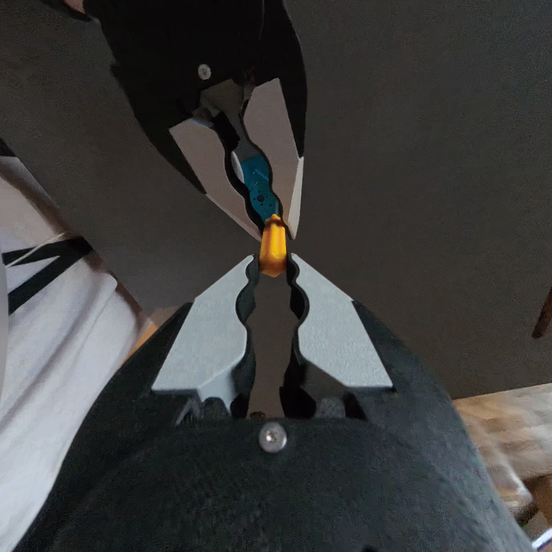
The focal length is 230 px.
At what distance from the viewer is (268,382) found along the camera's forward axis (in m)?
0.445

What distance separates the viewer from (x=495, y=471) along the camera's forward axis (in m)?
3.540

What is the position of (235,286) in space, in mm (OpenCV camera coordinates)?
(-18, 5, 104)

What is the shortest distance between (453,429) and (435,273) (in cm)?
32.4

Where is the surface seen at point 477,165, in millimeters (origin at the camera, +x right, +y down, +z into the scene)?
(217, -119, 250)

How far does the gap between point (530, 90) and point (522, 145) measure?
48mm

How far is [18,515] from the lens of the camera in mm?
198

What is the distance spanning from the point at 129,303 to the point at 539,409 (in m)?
4.293

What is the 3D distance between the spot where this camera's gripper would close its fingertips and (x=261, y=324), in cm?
22.9

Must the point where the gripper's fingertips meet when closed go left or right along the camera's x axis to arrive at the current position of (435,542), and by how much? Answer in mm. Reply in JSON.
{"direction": "right", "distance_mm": 27}

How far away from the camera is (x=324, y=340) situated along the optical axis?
0.078 m

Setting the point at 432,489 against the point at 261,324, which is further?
the point at 261,324

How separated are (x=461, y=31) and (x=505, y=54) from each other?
4.7 cm

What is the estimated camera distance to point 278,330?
372 mm

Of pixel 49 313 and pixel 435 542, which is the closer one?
pixel 435 542

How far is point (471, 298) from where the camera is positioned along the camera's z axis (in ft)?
1.137

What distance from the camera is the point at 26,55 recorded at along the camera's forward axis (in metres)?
0.194

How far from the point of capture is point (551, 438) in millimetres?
3049

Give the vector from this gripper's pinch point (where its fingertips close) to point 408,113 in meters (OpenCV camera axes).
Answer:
(0.130, -0.144, 0.071)

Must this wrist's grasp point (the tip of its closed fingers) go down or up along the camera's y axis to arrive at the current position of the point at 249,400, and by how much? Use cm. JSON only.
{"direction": "down", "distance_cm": 26.9}

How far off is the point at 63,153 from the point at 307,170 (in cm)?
24.9

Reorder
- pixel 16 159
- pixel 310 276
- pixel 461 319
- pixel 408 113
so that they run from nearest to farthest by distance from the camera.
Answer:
1. pixel 310 276
2. pixel 408 113
3. pixel 16 159
4. pixel 461 319

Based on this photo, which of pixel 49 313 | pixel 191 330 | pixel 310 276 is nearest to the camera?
pixel 191 330

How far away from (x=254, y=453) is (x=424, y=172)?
30.3 cm

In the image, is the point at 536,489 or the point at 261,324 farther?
the point at 536,489

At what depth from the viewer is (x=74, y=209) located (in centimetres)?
26.3

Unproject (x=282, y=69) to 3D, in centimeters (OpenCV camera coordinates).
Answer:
(0.3, -10.1, 11.3)
